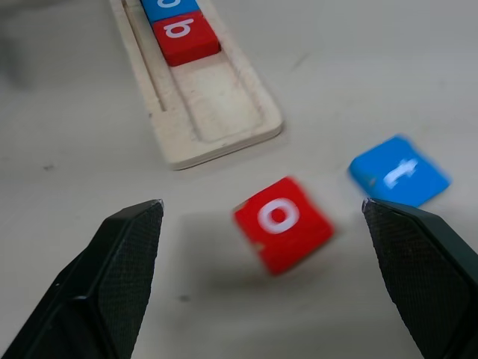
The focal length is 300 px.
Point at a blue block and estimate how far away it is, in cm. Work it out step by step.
Pixel: (392, 172)
Edges: (369, 150), (424, 201)
Apparent size = √((424 − 369)² + (201 − 150)²) = 75 px
Real size ≈ 2.9 cm
Distance from the camera = focal length × real size ÷ apparent size = 300 × 2.9 ÷ 75 = 11.6 cm
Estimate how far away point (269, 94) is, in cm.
15.1
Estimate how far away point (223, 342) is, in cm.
9.6
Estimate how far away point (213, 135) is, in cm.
14.2
